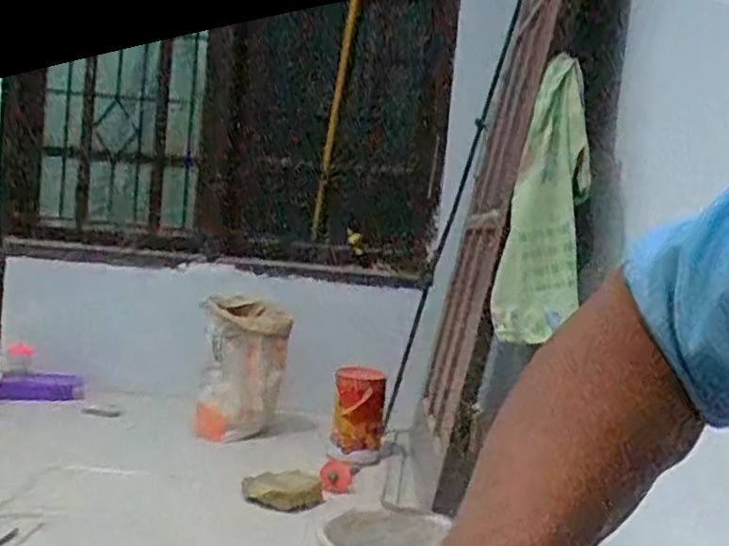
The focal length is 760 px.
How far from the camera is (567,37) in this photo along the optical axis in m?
1.443

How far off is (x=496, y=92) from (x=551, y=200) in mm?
768

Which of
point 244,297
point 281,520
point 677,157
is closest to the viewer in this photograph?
point 677,157

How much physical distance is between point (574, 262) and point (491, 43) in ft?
3.350

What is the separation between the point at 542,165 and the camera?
1.435 meters

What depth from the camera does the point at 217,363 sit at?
2.165 meters

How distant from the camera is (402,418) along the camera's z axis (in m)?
2.240

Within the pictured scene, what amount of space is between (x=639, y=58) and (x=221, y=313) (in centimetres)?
128.3

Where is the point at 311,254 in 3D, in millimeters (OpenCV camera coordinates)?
(-166, -57, 2352)

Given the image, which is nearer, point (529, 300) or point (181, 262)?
point (529, 300)

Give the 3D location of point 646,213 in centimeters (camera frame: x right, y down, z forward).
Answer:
(55.4, -11.7, 148.4)

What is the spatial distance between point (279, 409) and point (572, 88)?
131.2 centimetres

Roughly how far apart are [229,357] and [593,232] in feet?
3.714

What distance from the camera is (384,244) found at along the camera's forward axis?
233.6 centimetres

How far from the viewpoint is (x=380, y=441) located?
2.157 metres

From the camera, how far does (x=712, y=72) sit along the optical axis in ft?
4.738

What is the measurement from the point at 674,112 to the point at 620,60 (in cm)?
14.6

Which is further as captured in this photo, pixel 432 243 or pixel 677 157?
pixel 432 243

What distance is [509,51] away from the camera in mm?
2163

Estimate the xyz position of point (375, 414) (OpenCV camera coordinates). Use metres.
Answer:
(0.031, 0.401, 2.137)

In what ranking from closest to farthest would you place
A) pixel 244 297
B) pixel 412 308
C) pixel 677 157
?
pixel 677 157 < pixel 244 297 < pixel 412 308

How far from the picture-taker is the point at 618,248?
150.1cm

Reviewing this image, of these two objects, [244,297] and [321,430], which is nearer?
[244,297]
